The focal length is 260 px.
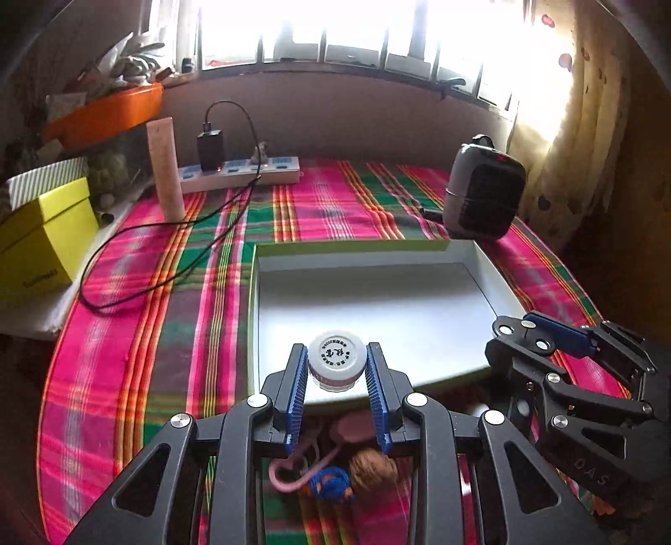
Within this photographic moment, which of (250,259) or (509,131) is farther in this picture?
(509,131)

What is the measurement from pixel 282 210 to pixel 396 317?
0.679ft

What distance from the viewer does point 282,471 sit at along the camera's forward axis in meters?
0.121

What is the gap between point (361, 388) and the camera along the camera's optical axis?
0.173 metres

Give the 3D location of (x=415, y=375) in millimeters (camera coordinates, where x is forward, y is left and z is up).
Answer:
(185, -62, -70)

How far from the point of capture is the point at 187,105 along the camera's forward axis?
0.395 meters

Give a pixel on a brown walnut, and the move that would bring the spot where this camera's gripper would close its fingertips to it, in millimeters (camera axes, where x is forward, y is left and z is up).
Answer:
[373,465], offset (-14, -21, -65)

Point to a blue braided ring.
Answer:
(331, 484)

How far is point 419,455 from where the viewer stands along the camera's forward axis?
5.5 centimetres

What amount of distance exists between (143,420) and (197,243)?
0.675ft

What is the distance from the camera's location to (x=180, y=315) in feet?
0.661

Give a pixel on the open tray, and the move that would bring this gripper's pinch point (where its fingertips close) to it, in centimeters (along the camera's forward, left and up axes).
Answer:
(378, 306), offset (9.9, -3.8, 1.6)

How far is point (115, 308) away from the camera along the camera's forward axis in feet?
0.634

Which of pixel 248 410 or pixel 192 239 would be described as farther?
pixel 192 239

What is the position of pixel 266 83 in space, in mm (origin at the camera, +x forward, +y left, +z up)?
(413, 147, 429)

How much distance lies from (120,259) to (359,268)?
0.295 meters

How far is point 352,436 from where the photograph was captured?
131 millimetres

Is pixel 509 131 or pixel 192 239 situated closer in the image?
pixel 192 239

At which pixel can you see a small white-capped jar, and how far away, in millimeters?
[336,364], 108 millimeters

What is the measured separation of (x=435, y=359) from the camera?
0.196m

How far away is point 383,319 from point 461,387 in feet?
0.293
